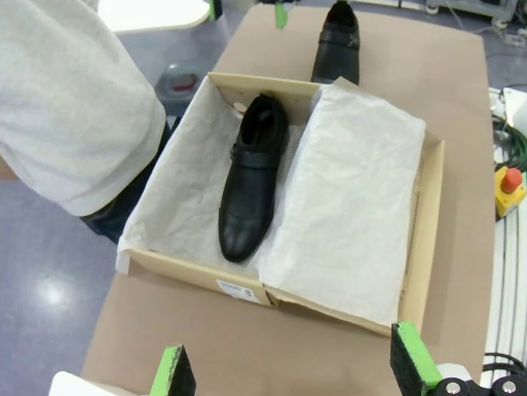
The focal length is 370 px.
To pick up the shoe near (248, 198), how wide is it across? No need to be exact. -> Around 8 centimetres across.
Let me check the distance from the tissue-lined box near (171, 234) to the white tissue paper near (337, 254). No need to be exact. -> It's about 29 centimetres.
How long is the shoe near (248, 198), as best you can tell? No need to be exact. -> Best guess, 28 centimetres.
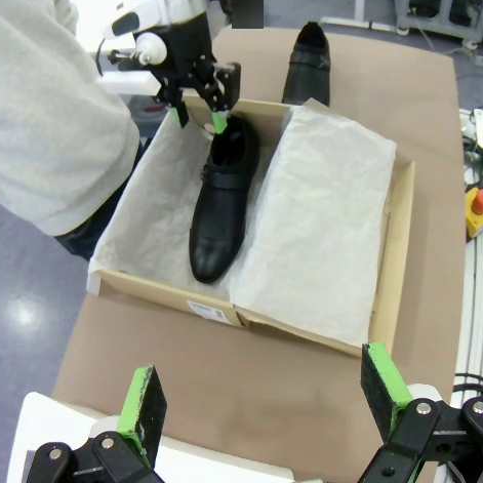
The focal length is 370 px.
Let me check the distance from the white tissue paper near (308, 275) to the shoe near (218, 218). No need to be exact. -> It's about 17 centimetres.
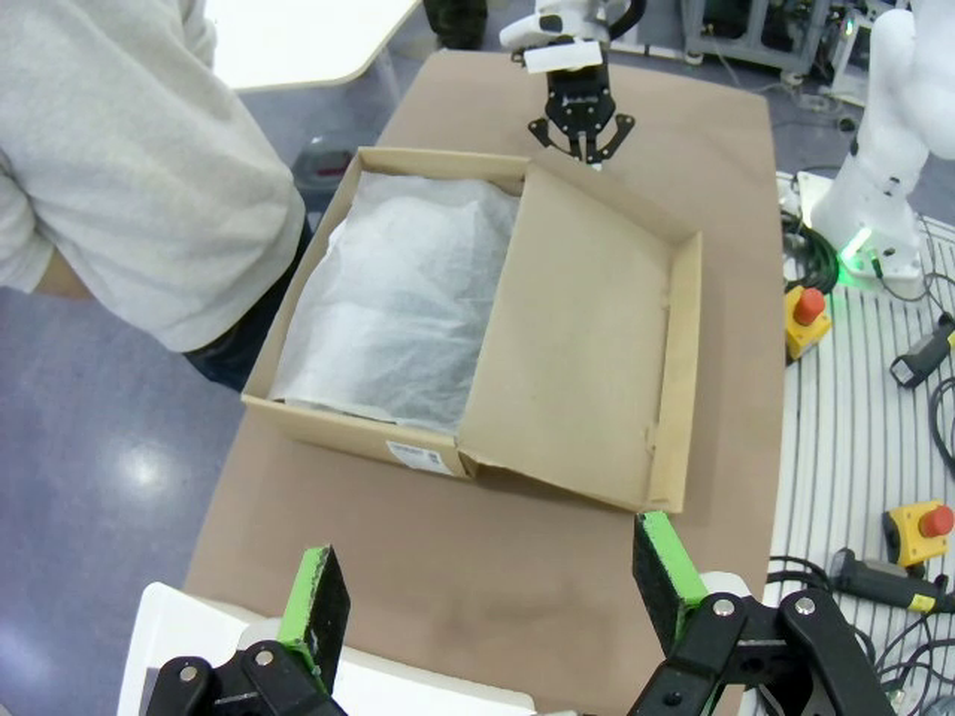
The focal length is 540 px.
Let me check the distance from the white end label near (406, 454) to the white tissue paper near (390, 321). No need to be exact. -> It's about 14 centimetres.
